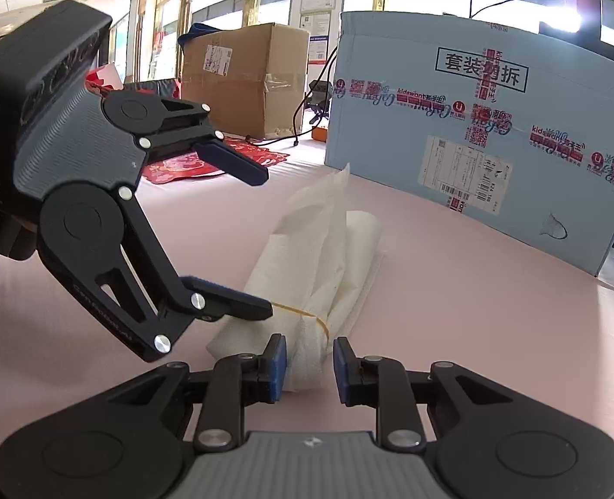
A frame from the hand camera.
Estimate the distance between the camera and the bag located at (331, 236).
The estimated depth of the bag located at (331, 236) from the camera is 19.9 cm.

Is it more than 30 cm from the camera to the point at (42, 301)? True or false?
False

Could you tell me how far apart the bag located at (331, 236) and the taped brown box located at (240, 76) really are?
The vector from the bag located at (331, 236) to the taped brown box located at (240, 76) has a length of 65.9 cm.

camera to the taped brown box located at (240, 76) distance pls
Judging by eye, the taped brown box located at (240, 76) is 68.7 cm from the camera.

Taking depth into account, what's the distance between the point at (363, 120) and the point at (42, 301)?
distance from the point at (363, 120) to the point at (42, 301) is roughly 48.1 cm

ok so the point at (167, 379) and the point at (363, 120), which one is further away from the camera in this shot
Ranking the point at (167, 379) and the point at (363, 120) by depth, the farther comes out as the point at (363, 120).

What is the distance between the point at (435, 290) and the point at (284, 122), measured point to point?
Straight-line distance, the point at (435, 290) to the point at (284, 122): 61.7 cm.

